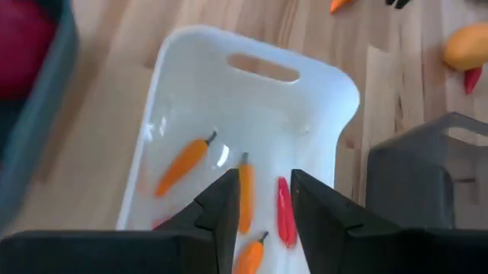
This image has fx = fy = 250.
### From the camera's view, which side of the orange carrot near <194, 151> should I push, right or left, to slide it toward the small red pepper near <287, 227>?
Left.

### Which is nearer the left edge of the frame, the small red pepper near <287, 227> or the orange carrot?
The orange carrot.

